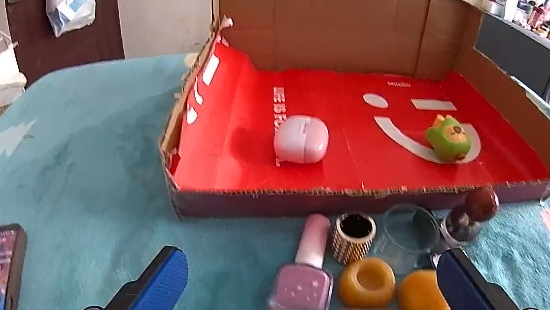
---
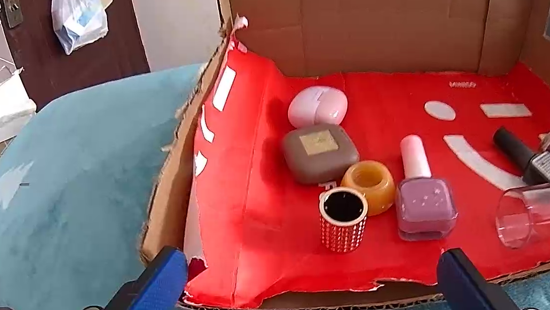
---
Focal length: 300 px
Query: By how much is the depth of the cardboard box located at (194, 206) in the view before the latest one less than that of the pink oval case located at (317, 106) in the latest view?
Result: 0.043 m
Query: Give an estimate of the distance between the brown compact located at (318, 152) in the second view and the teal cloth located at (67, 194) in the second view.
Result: roughly 0.232 m
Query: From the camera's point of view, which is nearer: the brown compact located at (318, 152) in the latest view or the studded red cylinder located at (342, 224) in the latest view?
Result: the studded red cylinder
